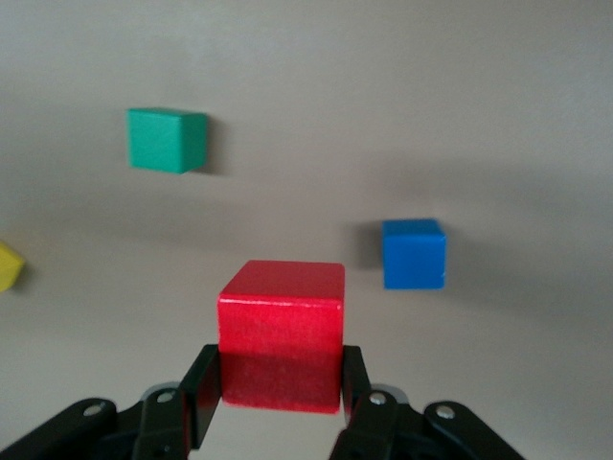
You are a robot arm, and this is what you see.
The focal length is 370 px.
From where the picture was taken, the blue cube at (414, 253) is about 0.308 meters away.
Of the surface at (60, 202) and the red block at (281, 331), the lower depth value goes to the red block at (281, 331).
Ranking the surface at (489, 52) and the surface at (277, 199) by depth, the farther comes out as the surface at (277, 199).
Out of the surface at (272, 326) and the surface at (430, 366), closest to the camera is the surface at (272, 326).
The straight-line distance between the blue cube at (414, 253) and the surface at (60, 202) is 0.374 meters.
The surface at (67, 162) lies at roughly 0.385 meters from the camera.
